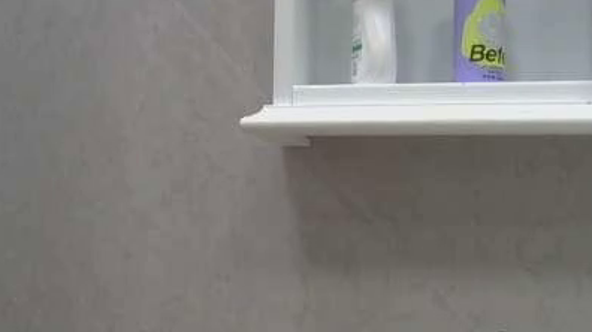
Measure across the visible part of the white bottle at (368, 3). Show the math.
True size ≈ 3.4 cm
Opposite edges: (353, 3), (392, 3)
Size in the image = 392 - 353 = 39 px
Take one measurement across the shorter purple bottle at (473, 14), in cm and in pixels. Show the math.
True size ≈ 4.1 cm
Opposite edges: (455, 14), (504, 14)
Size in the image = 504 - 455 = 49 px
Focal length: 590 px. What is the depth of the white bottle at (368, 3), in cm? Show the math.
Distance = focal length · true size / size in the image = 590 · 3.4 / 39 = 51.4 cm
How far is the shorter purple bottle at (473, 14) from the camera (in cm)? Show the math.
Distance = focal length · true size / size in the image = 590 · 4.1 / 49 = 49.4 cm
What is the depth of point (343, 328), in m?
0.594
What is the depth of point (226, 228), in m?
0.618
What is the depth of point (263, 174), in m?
0.609
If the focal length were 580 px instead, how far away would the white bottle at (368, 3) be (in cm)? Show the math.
Distance = focal length · true size / size in the image = 580 · 3.4 / 39 = 50.6 cm
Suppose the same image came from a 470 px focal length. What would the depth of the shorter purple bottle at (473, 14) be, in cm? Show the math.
Distance = focal length · true size / size in the image = 470 · 4.1 / 49 = 39.3 cm
